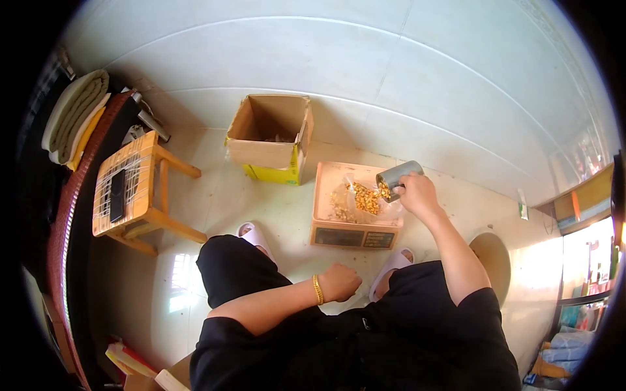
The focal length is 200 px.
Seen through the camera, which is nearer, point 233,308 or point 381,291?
point 233,308

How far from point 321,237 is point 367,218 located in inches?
7.00

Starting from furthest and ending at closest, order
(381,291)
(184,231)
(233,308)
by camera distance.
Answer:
(381,291)
(184,231)
(233,308)

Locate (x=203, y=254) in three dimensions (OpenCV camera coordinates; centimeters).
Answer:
(-20.6, 9.6, 30.9)

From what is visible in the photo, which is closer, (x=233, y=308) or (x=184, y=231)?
(x=233, y=308)

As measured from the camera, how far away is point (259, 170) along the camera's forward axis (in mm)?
738

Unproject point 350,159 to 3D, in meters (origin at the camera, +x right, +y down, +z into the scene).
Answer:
(0.151, -0.202, 0.957)

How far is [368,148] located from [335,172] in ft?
0.879

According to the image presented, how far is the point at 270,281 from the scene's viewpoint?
1.157ft

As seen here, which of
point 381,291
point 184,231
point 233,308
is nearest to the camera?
point 233,308

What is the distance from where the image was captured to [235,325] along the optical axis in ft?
0.808

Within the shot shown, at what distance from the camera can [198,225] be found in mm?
757

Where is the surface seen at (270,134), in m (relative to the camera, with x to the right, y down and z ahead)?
(-0.211, -0.284, 0.818)

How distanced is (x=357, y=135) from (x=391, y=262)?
542 mm

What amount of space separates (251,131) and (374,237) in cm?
64.3

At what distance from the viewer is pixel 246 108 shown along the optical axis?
629mm

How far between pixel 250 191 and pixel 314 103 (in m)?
0.444

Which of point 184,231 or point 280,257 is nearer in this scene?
point 184,231

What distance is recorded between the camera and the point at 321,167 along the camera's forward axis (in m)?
0.739

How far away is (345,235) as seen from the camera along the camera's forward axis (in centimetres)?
71.7

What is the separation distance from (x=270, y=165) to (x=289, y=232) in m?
0.290

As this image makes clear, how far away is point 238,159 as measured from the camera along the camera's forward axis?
0.612 meters

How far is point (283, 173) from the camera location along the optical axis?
73.1 cm
